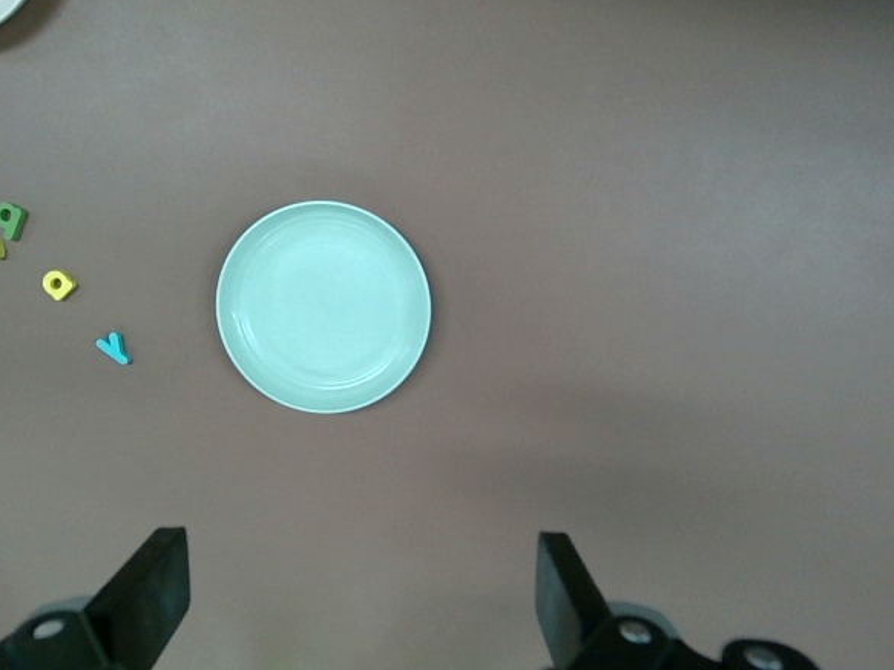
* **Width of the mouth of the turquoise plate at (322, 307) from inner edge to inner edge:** 7.4in
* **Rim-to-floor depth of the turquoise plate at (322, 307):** 0.7in
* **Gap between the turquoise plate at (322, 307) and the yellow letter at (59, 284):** 5.6in
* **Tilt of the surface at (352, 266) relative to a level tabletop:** 3 deg
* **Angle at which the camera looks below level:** 78 deg
